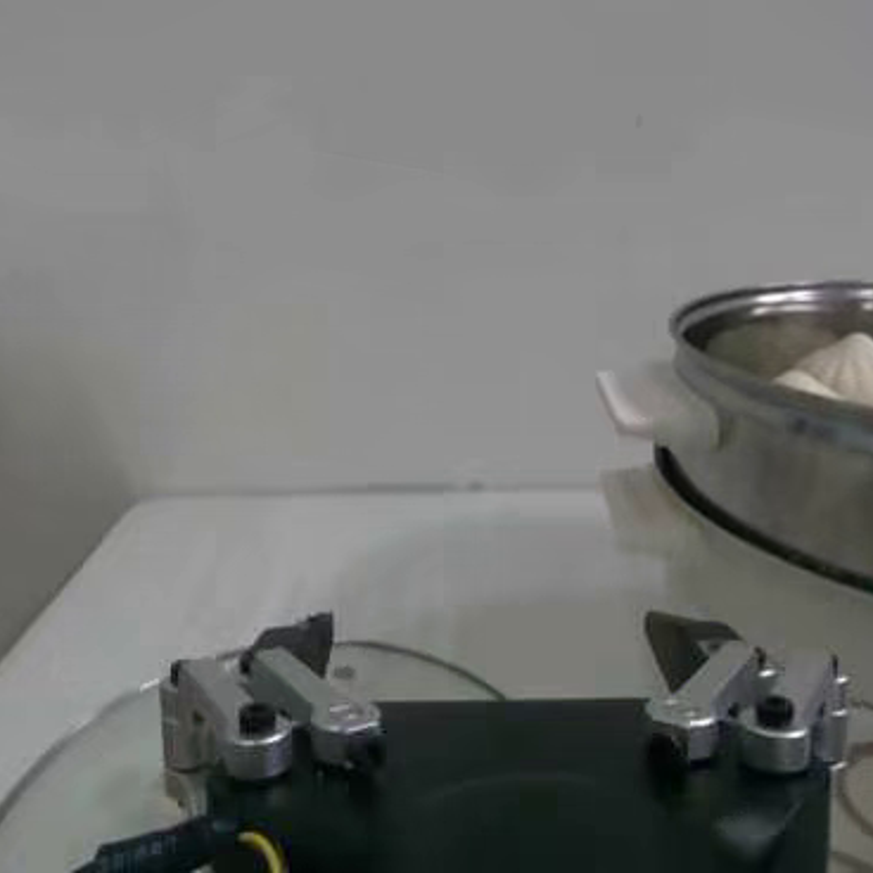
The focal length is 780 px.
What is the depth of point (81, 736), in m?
0.445
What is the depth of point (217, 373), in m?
0.695
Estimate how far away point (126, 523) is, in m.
0.690
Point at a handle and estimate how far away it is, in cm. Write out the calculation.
Pixel: (658, 411)
Opposite edges: (601, 394), (714, 410)
Span in pixels = √((714 − 601)² + (410 − 394)²) = 114 px
Physical span ≈ 5.7 cm
Distance = focal length × physical span / span in pixels = 780 × 5.7 / 114 = 39.0 cm
